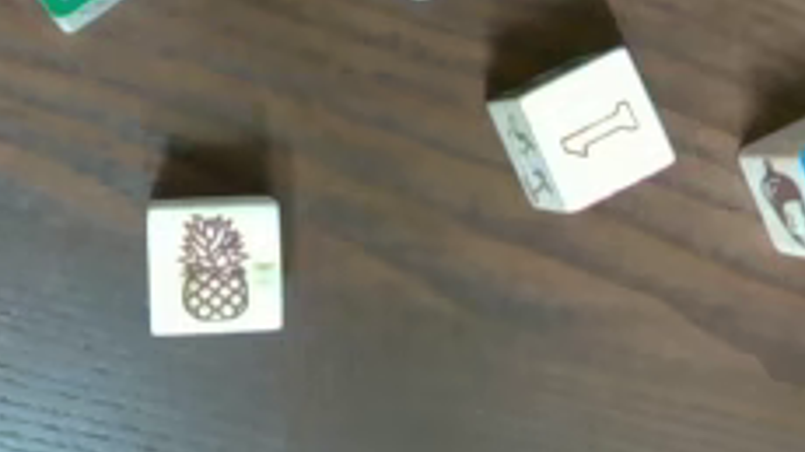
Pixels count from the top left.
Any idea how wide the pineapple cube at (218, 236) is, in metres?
0.030 m, roughly.
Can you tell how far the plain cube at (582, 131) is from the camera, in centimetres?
Around 26.7 cm.
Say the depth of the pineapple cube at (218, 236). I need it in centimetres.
Looks like 25.9 cm.
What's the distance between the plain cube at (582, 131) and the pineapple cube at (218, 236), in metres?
Around 0.089 m, point to point.
